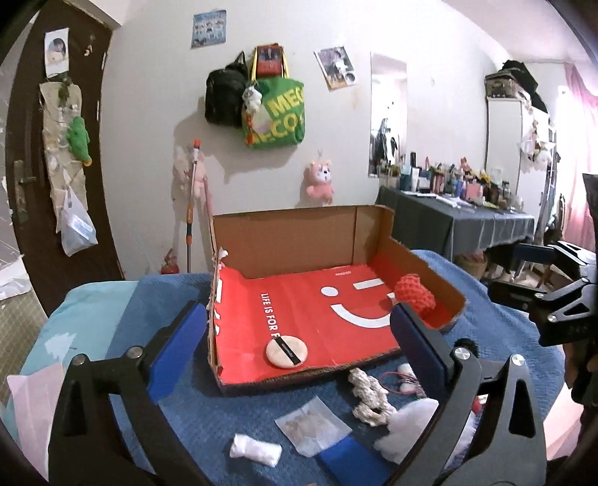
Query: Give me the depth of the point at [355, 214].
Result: 46.0 centimeters
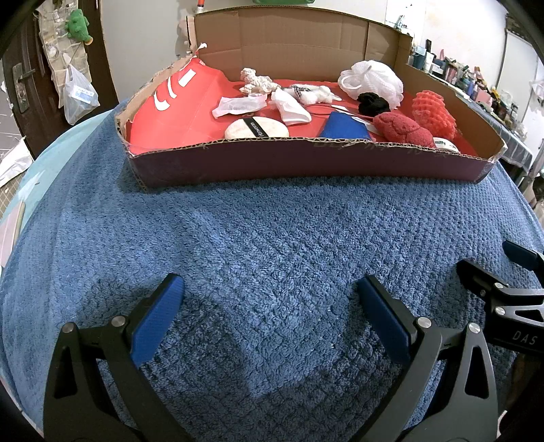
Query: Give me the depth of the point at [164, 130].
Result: 14.5 centimeters
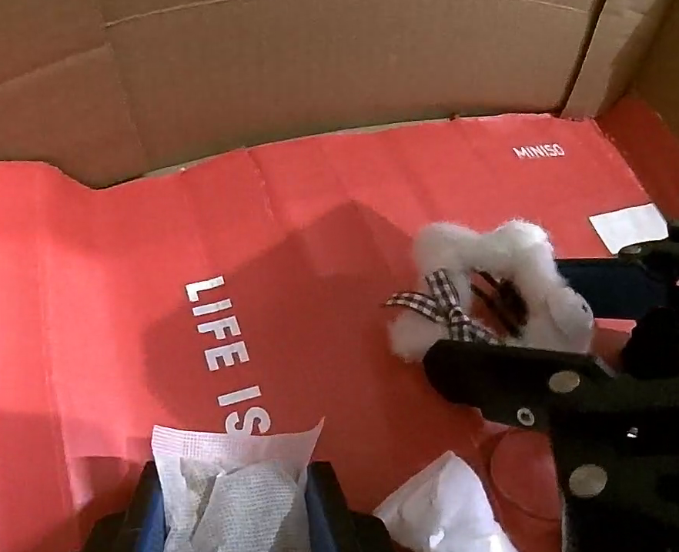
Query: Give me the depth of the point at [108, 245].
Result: 14.9 centimeters
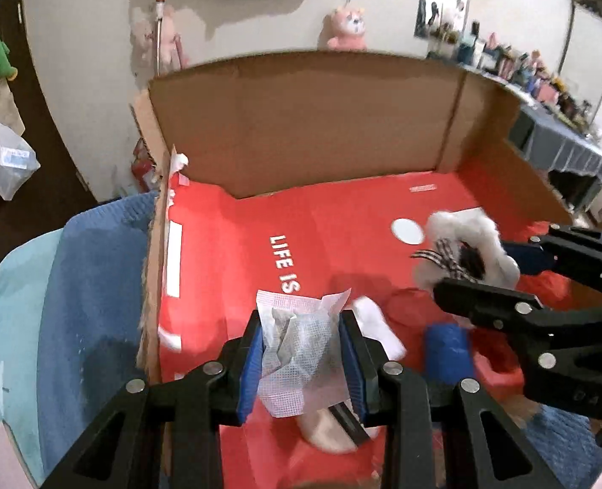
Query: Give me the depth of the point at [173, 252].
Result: 16.6 centimeters
